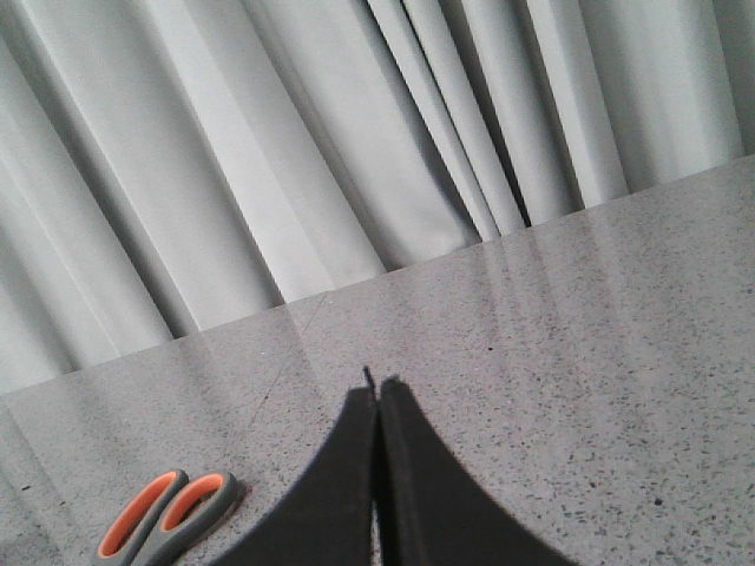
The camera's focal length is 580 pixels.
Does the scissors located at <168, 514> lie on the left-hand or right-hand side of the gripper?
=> left
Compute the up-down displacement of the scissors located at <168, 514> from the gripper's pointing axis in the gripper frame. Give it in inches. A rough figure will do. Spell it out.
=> down seven inches
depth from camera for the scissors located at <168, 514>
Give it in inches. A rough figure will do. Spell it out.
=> thirteen inches
